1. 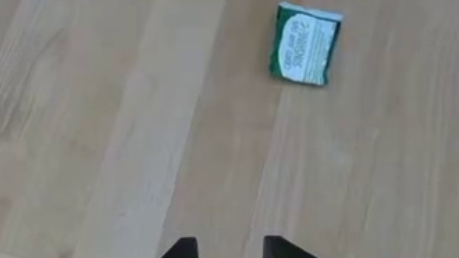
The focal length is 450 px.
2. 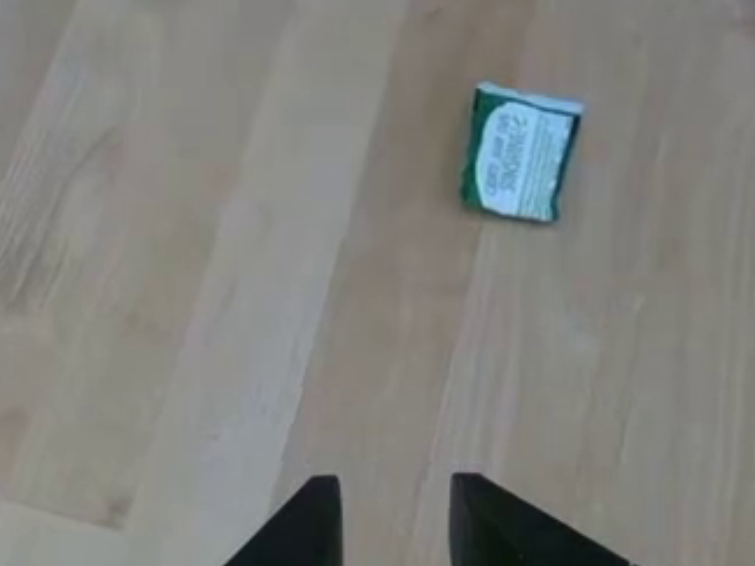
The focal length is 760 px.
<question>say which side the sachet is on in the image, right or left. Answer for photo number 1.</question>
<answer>right</answer>
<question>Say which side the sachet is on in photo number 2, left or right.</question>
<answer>right</answer>
